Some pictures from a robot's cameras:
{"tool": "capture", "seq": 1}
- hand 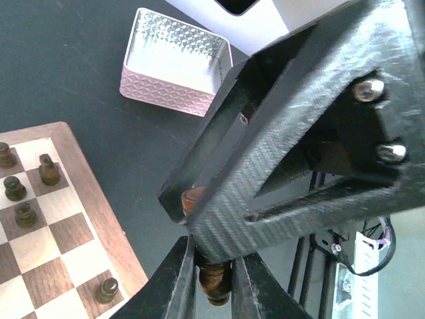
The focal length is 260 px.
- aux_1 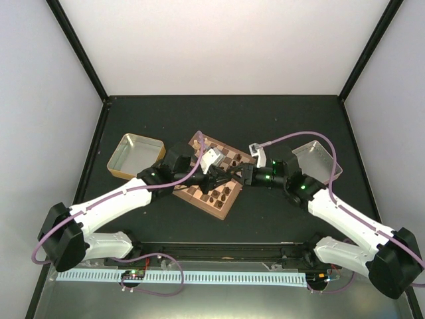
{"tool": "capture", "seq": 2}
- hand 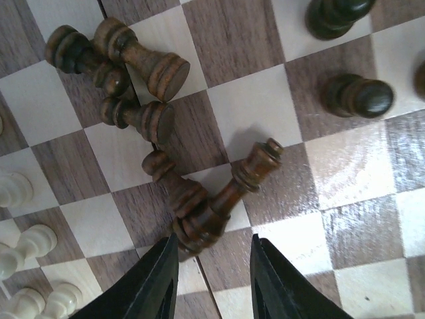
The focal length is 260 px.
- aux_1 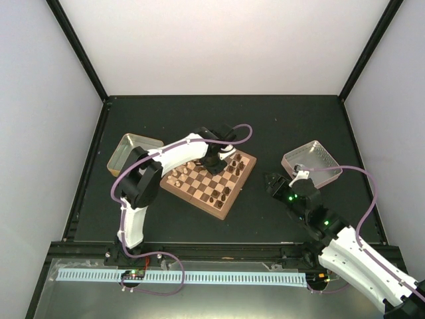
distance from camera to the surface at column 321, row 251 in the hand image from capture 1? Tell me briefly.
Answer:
Maybe 0.373 m.
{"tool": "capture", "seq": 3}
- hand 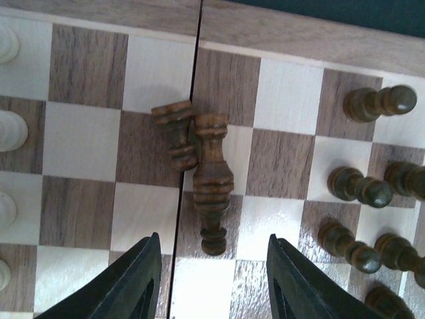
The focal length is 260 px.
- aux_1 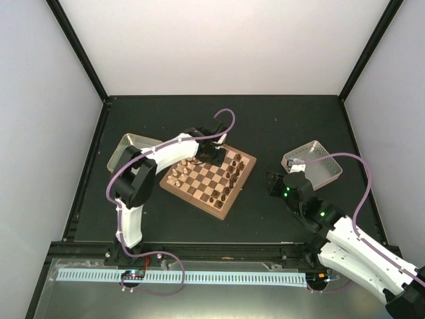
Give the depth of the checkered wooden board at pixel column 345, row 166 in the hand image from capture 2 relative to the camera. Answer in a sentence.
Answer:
It's about 0.102 m away.
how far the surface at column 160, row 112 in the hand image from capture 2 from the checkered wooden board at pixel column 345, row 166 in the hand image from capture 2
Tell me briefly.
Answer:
About 0.074 m.
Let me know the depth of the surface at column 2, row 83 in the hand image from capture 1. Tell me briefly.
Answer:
Depth: 0.318 m.
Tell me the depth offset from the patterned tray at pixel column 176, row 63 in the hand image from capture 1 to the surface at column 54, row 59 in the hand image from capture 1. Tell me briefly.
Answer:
Something like -0.109 m.
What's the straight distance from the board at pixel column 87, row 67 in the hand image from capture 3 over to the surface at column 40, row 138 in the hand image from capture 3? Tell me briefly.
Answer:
Best guess: 0.035 m.
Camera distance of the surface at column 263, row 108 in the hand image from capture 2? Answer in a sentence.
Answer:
The camera is 0.099 m from the surface at column 263, row 108 in the hand image from capture 2.
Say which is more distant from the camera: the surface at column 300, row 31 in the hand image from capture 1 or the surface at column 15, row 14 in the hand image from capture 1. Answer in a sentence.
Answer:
The surface at column 15, row 14 in the hand image from capture 1 is deeper.
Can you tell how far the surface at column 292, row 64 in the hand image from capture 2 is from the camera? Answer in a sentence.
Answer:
It's 0.093 m away.
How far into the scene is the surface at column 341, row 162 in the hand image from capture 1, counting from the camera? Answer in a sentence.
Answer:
It's roughly 0.117 m from the lens.
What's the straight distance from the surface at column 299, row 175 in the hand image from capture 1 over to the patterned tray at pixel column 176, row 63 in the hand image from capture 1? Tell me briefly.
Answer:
About 0.409 m apart.
